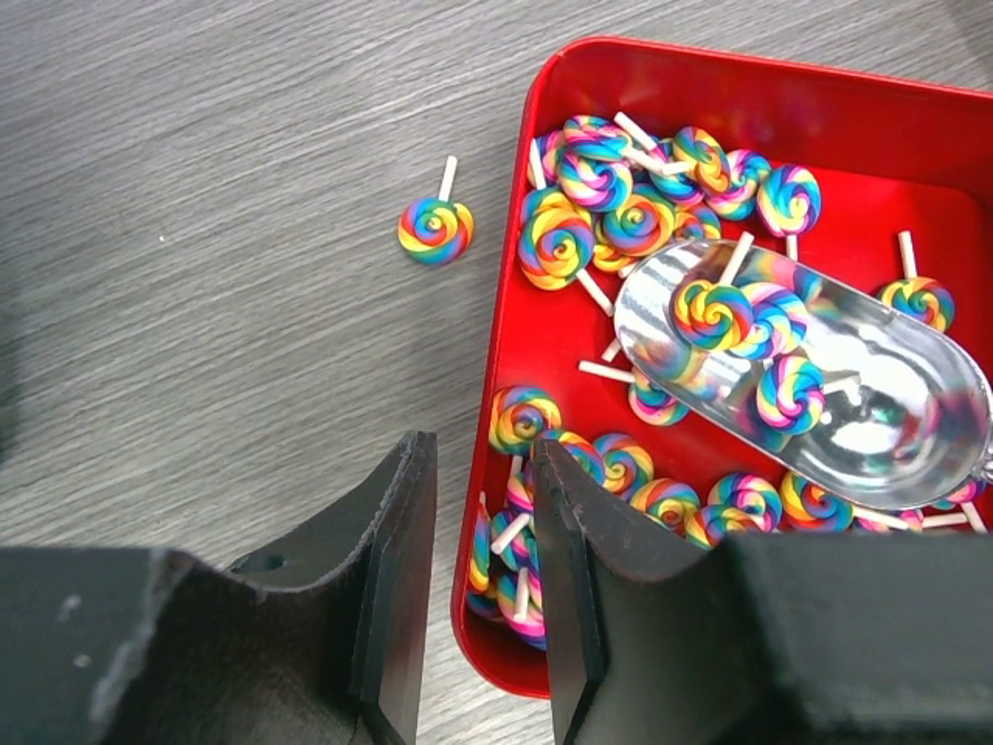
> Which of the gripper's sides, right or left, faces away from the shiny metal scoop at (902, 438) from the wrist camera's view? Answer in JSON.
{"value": "left"}
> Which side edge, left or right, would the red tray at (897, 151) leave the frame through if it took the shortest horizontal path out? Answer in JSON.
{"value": "right"}
